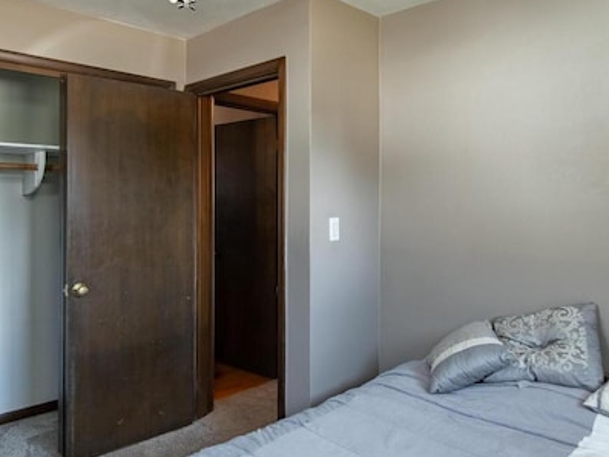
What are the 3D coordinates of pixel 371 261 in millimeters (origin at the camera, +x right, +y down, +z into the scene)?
(380, 186, 2851)

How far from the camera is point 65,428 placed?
258 cm

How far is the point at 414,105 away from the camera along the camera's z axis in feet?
8.93

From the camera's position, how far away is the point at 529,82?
2328 mm

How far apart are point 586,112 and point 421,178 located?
0.82 meters

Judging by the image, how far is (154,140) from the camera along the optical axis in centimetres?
286

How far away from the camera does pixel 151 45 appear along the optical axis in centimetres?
301

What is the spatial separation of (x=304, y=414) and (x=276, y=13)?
1.98 meters

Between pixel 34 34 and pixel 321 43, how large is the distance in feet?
5.03

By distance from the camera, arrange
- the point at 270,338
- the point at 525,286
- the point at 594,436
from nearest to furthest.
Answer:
the point at 594,436, the point at 525,286, the point at 270,338

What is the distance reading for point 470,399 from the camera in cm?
192

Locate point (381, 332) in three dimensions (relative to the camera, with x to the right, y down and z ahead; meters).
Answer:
(0.44, 0.60, 2.90)

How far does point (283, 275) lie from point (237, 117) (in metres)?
2.10

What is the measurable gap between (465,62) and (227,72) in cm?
132

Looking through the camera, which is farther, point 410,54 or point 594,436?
point 410,54

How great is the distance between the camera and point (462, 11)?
8.29ft

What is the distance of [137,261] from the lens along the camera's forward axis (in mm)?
2802

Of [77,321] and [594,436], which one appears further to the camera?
[77,321]

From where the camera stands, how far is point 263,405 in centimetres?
343

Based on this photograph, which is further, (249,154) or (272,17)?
(249,154)

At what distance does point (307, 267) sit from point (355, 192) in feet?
1.73

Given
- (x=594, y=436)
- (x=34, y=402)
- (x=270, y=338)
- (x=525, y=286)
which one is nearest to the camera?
(x=594, y=436)

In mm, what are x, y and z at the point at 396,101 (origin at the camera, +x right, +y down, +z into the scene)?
(516, -720, 2802)
